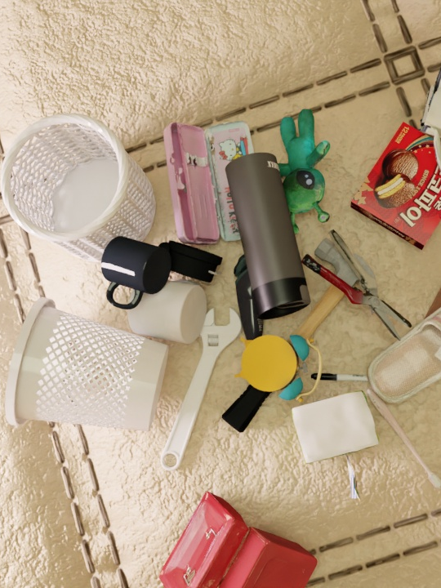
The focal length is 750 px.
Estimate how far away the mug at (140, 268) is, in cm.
111.2
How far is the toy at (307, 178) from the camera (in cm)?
119.1
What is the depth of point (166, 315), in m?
1.123
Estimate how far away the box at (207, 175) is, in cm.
121.5
